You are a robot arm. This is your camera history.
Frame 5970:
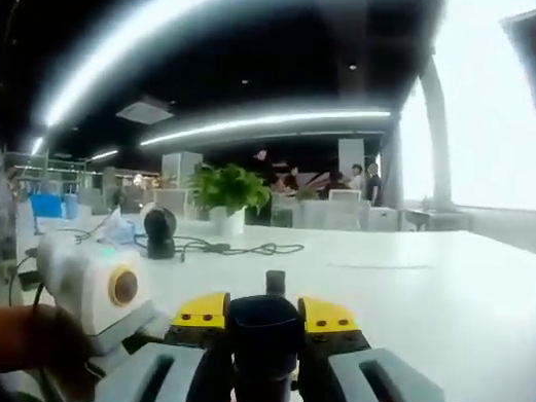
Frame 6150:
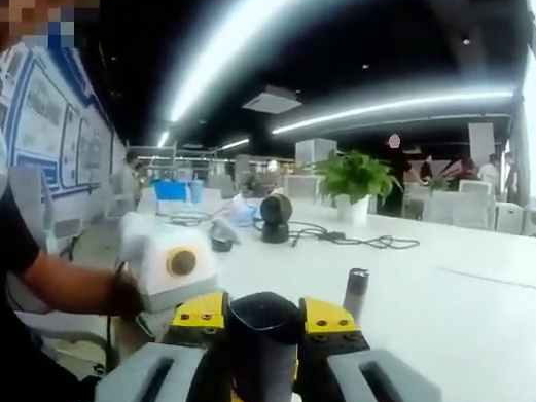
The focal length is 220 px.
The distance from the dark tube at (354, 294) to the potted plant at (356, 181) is 2 ft.
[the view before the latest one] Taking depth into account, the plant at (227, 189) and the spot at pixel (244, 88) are 9 ft apart.
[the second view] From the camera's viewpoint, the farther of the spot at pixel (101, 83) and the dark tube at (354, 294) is the spot at pixel (101, 83).
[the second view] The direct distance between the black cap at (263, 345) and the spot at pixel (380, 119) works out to 16 ft.
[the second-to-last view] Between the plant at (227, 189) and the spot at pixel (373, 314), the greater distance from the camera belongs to the plant at (227, 189).
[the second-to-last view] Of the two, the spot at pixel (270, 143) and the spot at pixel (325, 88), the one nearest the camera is the spot at pixel (325, 88).
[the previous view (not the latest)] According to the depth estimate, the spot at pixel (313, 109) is 12 ft from the camera.
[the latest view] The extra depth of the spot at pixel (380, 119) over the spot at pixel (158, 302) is 13 ft.
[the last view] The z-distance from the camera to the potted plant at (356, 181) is 3 ft.
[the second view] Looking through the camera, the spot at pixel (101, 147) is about 11 ft away.
